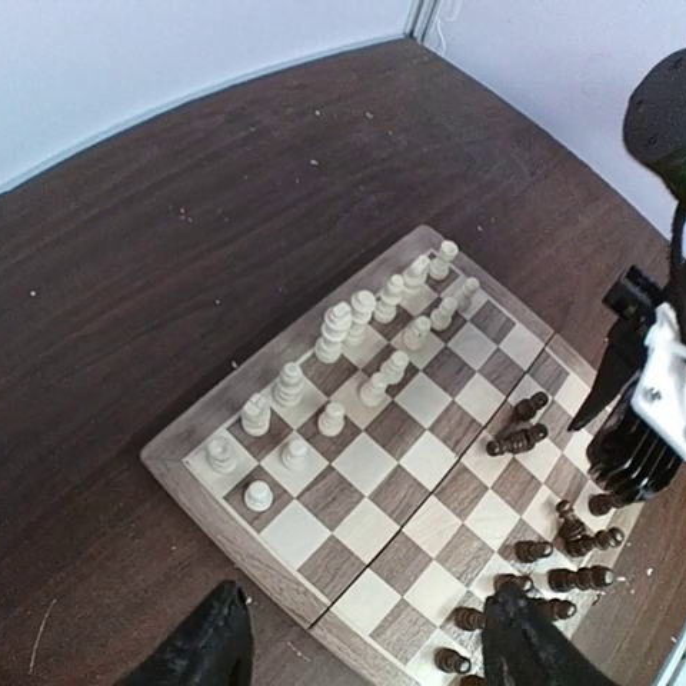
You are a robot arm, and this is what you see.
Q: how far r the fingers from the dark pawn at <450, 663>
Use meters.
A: My estimate: 0.193 m.
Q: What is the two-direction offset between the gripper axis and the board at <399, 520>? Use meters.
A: The alignment correction needed for the board at <399, 520> in the end effector's frame is 0.019 m to the right and 0.118 m down.
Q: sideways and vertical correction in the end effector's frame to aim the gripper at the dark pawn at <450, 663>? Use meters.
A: It's 0.048 m to the right and 0.170 m down in the gripper's frame.
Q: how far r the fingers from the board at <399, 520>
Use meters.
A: My estimate: 0.193 m.
